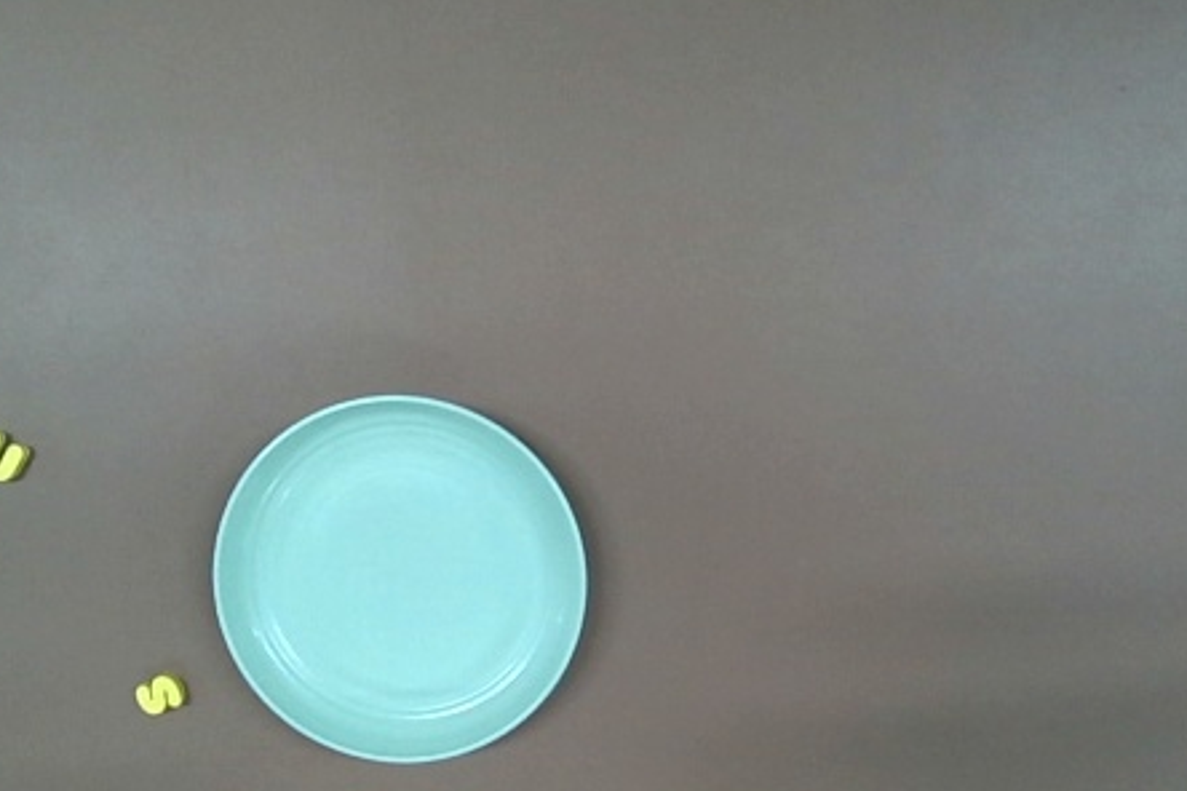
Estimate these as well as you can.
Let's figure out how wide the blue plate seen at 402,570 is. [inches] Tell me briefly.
The blue plate seen at 402,570 has a width of 7.8 inches.

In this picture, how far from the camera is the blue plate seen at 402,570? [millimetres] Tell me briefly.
The range from the camera to the blue plate seen at 402,570 is 567 millimetres.

